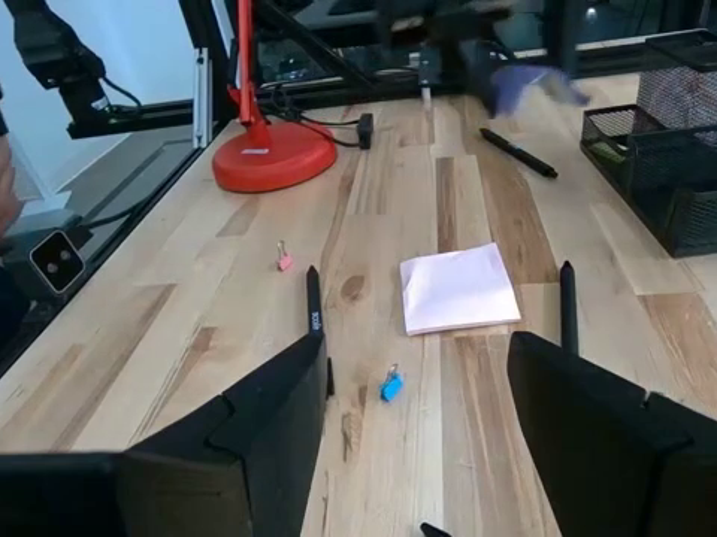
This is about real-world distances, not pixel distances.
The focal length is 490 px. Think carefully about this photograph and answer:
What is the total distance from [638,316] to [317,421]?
0.28 m

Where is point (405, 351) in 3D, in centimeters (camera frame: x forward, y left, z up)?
(31.5, -3.1, -5.4)

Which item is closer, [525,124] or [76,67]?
[525,124]

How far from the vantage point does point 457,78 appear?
0.70m

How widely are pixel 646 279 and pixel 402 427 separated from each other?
0.21m

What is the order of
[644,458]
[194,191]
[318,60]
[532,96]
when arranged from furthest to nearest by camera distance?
[318,60], [532,96], [194,191], [644,458]

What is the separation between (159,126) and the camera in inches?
31.36

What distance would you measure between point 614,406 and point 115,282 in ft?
1.48

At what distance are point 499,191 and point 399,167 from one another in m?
0.12

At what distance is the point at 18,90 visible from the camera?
2480 millimetres

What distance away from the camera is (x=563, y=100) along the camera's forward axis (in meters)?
0.61

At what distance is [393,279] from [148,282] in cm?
21.8

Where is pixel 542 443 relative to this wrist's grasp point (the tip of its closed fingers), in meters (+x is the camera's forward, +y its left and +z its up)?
(-0.021, -0.018, -0.014)

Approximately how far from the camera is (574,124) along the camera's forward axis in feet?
1.81

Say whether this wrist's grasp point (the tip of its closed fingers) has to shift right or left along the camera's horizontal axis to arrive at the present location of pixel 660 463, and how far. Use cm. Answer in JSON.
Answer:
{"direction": "right", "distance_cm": 2.1}

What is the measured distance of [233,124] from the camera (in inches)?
29.35

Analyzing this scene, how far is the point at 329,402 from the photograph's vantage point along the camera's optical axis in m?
0.29

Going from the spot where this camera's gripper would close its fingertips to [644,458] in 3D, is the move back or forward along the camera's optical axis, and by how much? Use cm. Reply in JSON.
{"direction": "back", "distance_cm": 4.9}

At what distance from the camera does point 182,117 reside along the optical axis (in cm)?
77.9

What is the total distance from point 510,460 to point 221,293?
0.26 meters

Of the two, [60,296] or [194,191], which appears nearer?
[60,296]

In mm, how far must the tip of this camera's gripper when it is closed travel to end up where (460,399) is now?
184

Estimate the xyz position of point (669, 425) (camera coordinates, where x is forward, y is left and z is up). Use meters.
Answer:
(0.062, -0.042, -0.021)

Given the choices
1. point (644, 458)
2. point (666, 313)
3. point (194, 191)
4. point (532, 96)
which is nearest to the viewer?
point (644, 458)

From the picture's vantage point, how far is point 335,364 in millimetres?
318

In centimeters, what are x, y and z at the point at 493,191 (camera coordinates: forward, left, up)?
(46.0, -13.1, 7.4)

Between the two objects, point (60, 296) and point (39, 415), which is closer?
point (39, 415)
